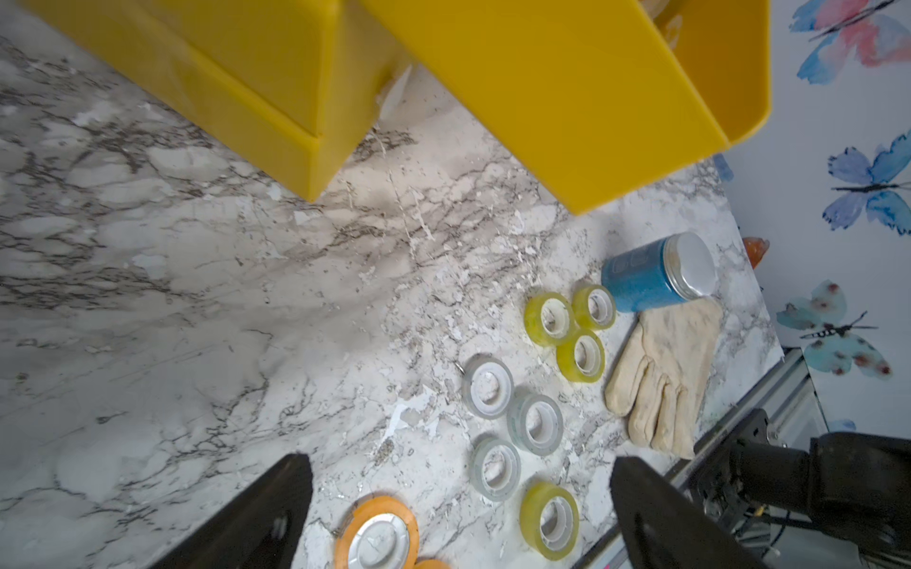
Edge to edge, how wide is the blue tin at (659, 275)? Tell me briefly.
To fit around the blue tin at (659, 275), the fingers should spread 60 millimeters.
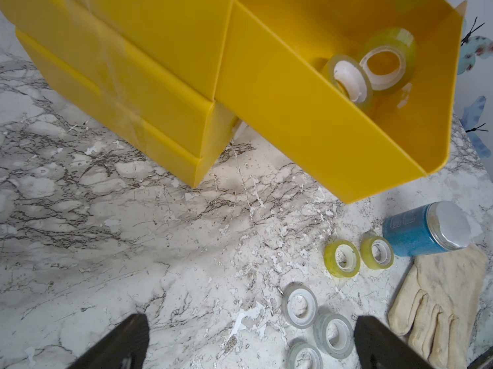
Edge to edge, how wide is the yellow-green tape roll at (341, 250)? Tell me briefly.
To fit around the yellow-green tape roll at (341, 250), the fingers should spread 52 millimeters.
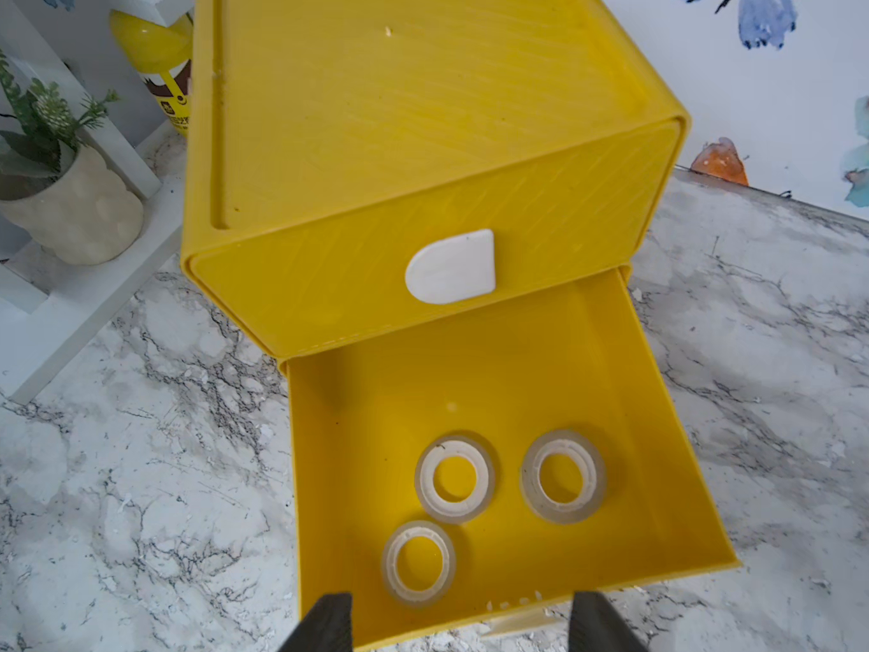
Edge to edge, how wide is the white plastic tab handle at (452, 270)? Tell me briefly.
To fit around the white plastic tab handle at (452, 270), the fingers should spread 37 millimeters.
